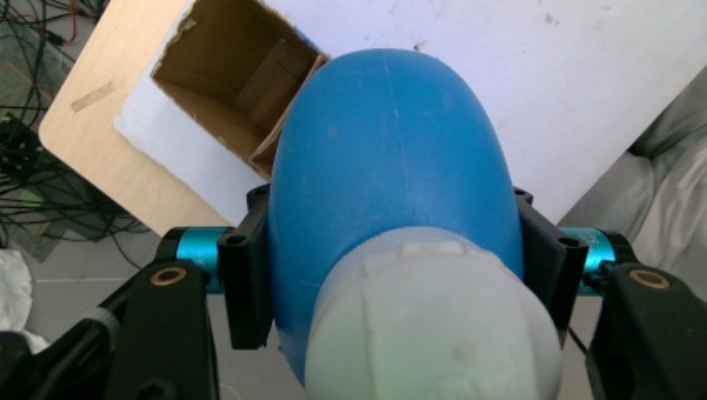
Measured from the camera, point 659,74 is 0.392 m away.
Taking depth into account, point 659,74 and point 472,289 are 0.485 m apart.
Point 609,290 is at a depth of 0.070 m.
